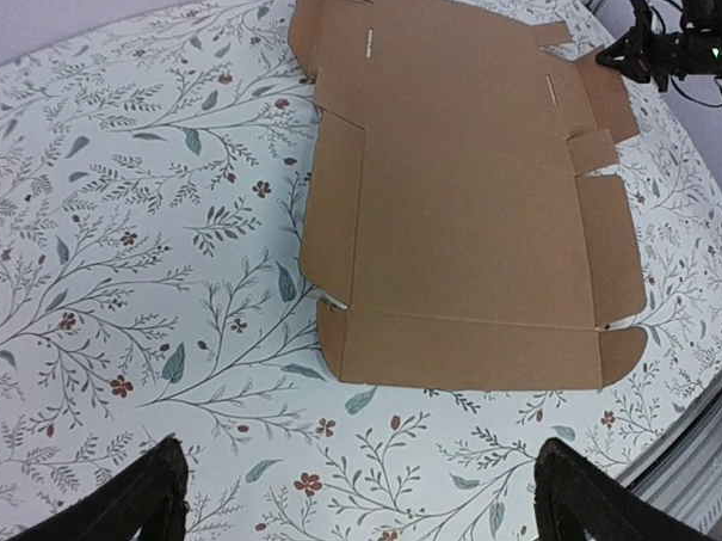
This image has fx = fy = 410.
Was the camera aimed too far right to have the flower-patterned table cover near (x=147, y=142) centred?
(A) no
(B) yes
B
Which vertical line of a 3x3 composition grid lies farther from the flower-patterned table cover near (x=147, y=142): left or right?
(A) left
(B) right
B
